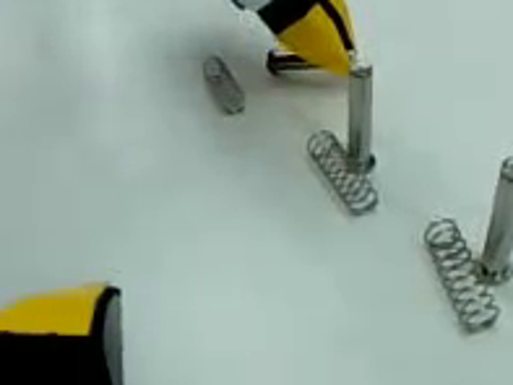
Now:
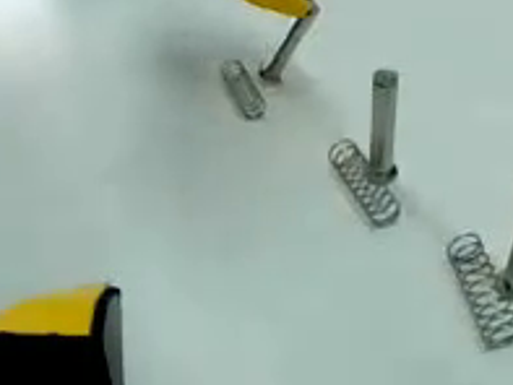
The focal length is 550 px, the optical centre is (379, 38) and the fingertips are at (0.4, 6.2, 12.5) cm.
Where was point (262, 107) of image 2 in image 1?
[242, 102]
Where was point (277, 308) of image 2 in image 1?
[258, 296]
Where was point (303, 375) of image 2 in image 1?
[284, 362]
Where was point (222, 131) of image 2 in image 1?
[205, 126]
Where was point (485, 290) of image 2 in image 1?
[462, 274]
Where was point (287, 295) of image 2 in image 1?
[268, 283]
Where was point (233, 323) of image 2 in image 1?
[216, 312]
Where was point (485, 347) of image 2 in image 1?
[464, 331]
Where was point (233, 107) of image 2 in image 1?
[214, 103]
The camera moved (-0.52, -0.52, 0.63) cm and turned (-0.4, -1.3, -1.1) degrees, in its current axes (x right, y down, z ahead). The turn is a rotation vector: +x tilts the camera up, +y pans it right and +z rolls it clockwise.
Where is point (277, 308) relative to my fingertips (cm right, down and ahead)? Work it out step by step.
In image 1: (258, 296)
Lens distortion: too large to triangulate
Depth ≈ 19.1 cm
Right of the camera ≈ -3.9 cm
Down from the camera ≈ 10.4 cm
From the fingertips = (right, down, depth) - fingertips = (-3.9, 10.4, 19.1) - (0.4, 6.2, 12.5) = (-4.3, 4.2, 6.6) cm
Is that point where the fingertips would close? no
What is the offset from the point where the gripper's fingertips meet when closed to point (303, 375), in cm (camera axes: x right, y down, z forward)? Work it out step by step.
In image 1: (284, 362)
Lens distortion: too large to triangulate
Depth ≈ 16.5 cm
Right of the camera ≈ -2.7 cm
Down from the camera ≈ 11.8 cm
From the fingertips = (right, down, depth) - fingertips = (-2.7, 11.8, 16.5) - (0.4, 6.2, 12.5) = (-3.1, 5.6, 4.0) cm
Is that point where the fingertips would close? no
